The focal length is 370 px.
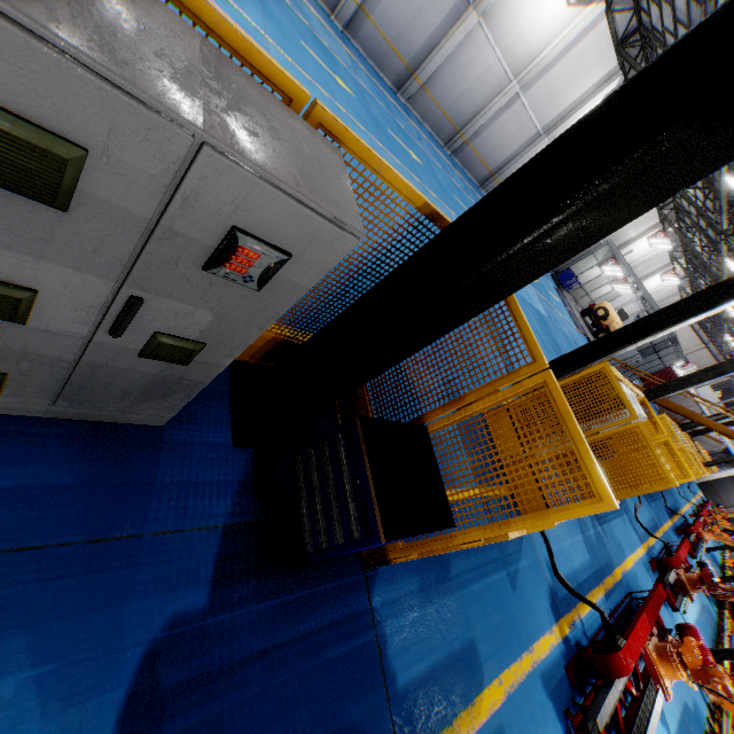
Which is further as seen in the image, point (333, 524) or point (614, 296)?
point (614, 296)

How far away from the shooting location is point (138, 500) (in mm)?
2434

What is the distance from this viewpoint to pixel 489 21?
1516 centimetres

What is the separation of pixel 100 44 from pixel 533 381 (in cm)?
276

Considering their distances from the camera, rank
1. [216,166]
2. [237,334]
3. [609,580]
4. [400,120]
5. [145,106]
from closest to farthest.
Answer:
[145,106], [216,166], [237,334], [609,580], [400,120]

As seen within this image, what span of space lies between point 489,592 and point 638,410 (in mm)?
4290

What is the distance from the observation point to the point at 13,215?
3.69 feet

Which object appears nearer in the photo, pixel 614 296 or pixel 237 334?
pixel 237 334

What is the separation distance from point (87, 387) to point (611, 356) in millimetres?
9470

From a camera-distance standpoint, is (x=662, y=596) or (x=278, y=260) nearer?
(x=278, y=260)

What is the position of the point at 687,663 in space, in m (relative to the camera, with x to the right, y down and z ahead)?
(5.31, 4.91, 6.07)

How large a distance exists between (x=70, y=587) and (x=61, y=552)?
20 cm

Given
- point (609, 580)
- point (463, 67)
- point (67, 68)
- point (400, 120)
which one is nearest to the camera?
point (67, 68)

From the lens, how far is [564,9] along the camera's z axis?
50.4ft

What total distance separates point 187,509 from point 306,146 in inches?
96.6

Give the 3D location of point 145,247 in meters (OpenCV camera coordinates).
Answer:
(-0.80, -0.43, 1.33)

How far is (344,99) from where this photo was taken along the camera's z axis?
10.4 m

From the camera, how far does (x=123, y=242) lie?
1.29 metres

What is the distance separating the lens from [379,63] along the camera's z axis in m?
15.7

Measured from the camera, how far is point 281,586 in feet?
9.34

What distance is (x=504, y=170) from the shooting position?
21500 mm

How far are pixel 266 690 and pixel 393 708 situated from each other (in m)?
1.26

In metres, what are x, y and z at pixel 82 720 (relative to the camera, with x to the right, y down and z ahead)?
(-1.43, 1.77, 1.84)
